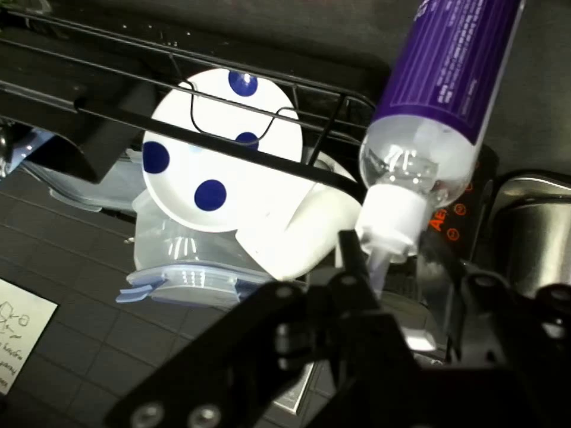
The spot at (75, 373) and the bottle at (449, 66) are 63.1 cm apart.
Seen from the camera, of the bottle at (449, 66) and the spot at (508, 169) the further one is the spot at (508, 169).
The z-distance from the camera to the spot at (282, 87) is 36.1 cm.
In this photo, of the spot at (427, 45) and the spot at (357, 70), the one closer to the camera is the spot at (427, 45).
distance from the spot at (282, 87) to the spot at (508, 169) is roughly 21.9 cm
